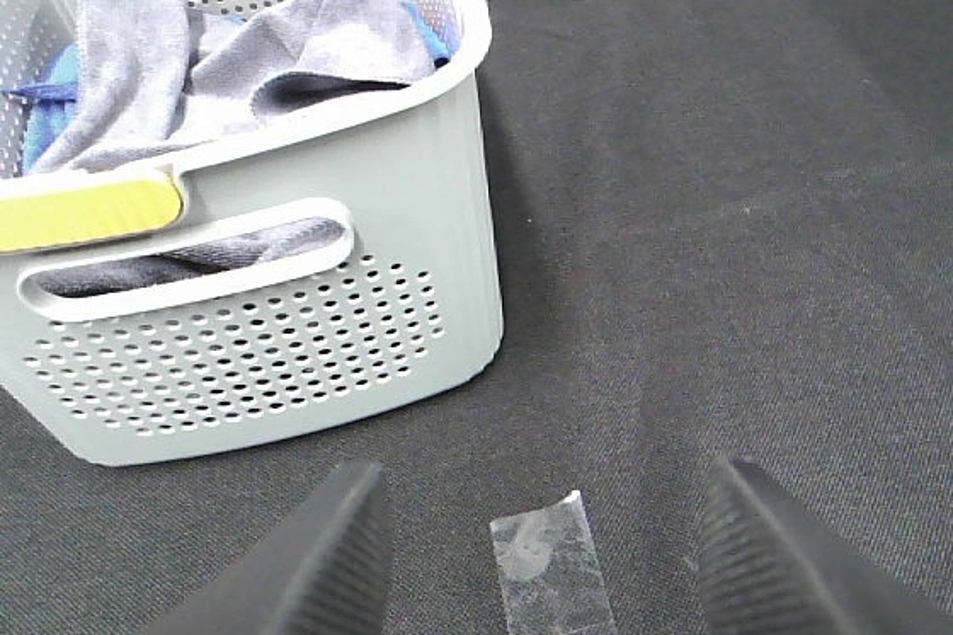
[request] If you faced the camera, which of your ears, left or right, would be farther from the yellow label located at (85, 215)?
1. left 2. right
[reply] 1
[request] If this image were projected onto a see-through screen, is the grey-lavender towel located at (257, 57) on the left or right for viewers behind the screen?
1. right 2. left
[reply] 1
